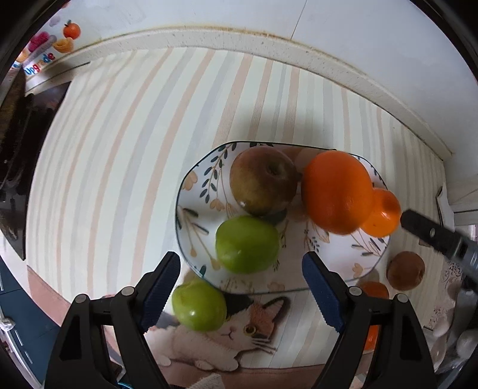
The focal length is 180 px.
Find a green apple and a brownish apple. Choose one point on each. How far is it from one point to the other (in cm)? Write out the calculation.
Green apple: at (246, 244), depth: about 14.5 cm
Brownish apple: at (264, 181), depth: about 14.5 cm
Difference in the image plane: about 5.2 cm
Depth difference = 14.5 - 14.5 = 0.0 cm
Total distance = sqrt(difference in the image plane^2 + depth difference^2) = sqrt(5.2^2 + 0.0^2) = 5.2 cm
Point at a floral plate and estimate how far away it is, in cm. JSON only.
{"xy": [194, 191], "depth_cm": 18.5}
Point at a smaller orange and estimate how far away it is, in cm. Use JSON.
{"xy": [384, 214], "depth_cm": 16.2}
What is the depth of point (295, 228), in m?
0.203
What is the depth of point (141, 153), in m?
0.205
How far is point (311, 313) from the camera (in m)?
0.200
